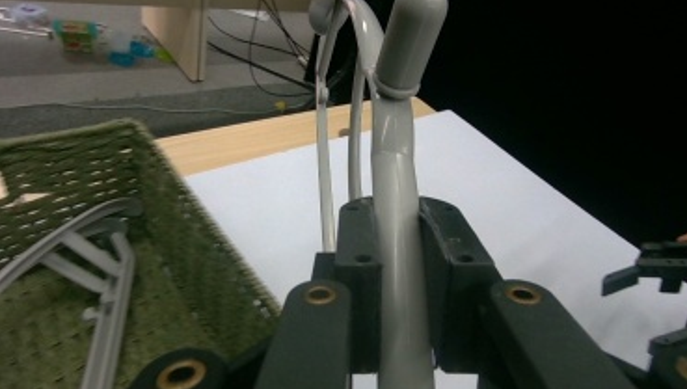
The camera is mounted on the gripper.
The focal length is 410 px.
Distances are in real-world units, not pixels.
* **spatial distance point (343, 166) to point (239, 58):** 1.71 m.
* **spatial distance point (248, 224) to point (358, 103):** 0.26 m.
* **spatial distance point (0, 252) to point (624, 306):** 0.66 m.
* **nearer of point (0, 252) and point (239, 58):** Point (0, 252).
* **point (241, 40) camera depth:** 2.20 m.
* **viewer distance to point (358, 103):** 0.21 m.
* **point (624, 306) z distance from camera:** 0.50 m.
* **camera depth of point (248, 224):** 0.44 m.
